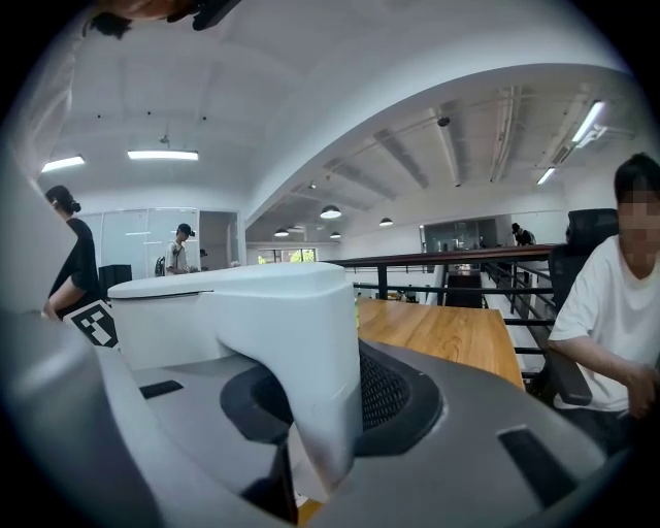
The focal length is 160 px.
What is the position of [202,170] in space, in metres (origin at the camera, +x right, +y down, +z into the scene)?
(-2.799, -2.033, 2.548)

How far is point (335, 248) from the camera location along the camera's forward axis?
261.45 inches

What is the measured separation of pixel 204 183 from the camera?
8.694 ft

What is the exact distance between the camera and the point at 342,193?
5194mm

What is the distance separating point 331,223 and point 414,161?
393.6 centimetres

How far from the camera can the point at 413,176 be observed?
4209 mm

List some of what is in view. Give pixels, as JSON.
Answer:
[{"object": "white handle", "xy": [300, 351]}]

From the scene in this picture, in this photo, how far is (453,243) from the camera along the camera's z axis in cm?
469.8

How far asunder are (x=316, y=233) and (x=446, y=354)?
20.462ft

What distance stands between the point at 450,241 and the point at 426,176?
7.921 ft

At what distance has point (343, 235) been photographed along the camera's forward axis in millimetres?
6926

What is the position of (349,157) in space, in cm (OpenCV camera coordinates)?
(46.1, -263.2, 342.4)

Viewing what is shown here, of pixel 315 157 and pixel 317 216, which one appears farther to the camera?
pixel 317 216

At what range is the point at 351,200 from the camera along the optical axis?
570.0cm

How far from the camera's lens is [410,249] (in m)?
5.530

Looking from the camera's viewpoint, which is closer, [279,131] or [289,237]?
[279,131]

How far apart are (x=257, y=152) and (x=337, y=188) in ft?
8.818

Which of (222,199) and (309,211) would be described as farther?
(309,211)
